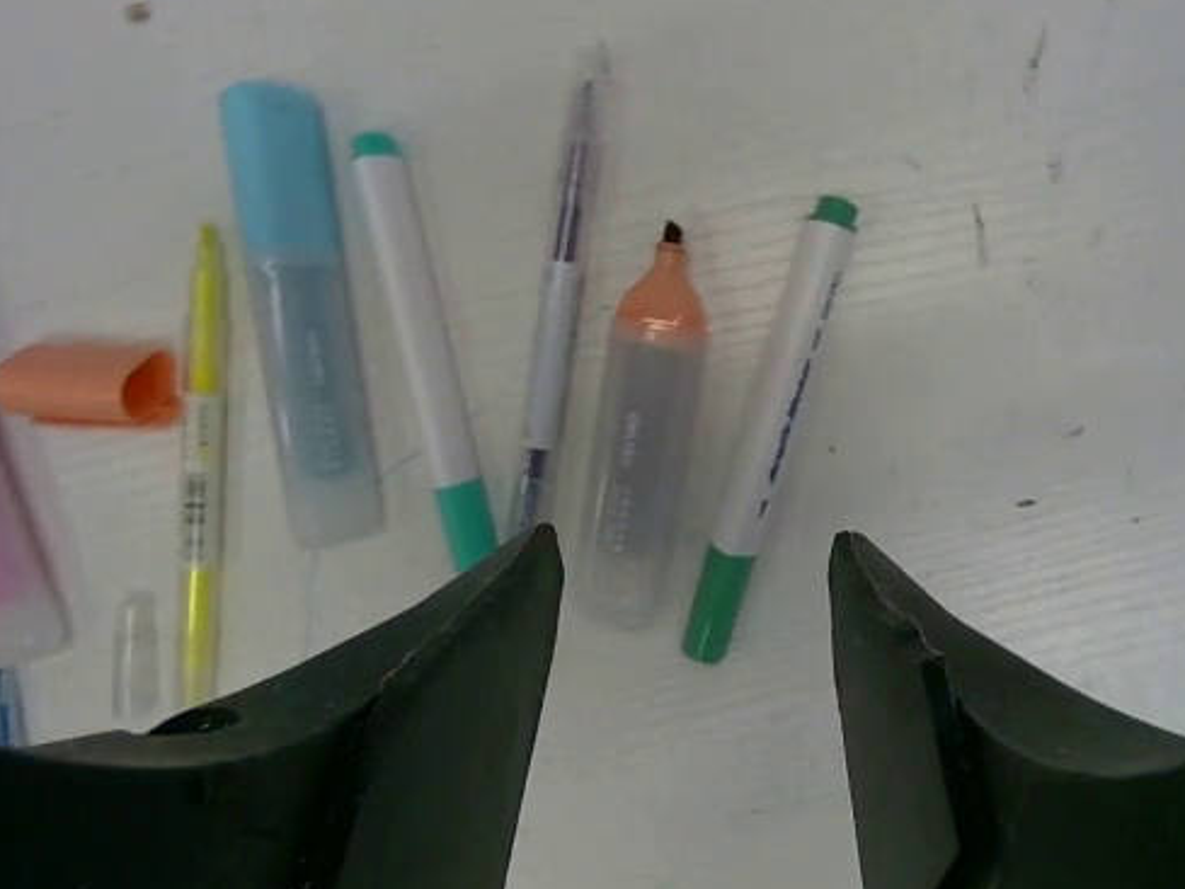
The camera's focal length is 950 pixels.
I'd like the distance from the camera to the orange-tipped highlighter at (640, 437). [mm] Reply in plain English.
The distance from the camera to the orange-tipped highlighter at (640, 437) is 246 mm.

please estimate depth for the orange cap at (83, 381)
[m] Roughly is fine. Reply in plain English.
From the viewpoint of this photo, the orange cap at (83, 381) is 0.25 m away.

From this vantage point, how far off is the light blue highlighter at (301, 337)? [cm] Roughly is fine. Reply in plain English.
The camera sees the light blue highlighter at (301, 337) at a depth of 24 cm.

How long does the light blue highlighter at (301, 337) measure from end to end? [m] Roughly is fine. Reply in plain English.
The physical length of the light blue highlighter at (301, 337) comes to roughly 0.12 m.

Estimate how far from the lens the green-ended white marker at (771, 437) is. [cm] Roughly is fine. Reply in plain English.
Measured from the camera, the green-ended white marker at (771, 437) is 25 cm away.

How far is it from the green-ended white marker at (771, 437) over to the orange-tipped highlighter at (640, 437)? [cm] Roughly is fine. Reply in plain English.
The green-ended white marker at (771, 437) and the orange-tipped highlighter at (640, 437) sit about 3 cm from each other.

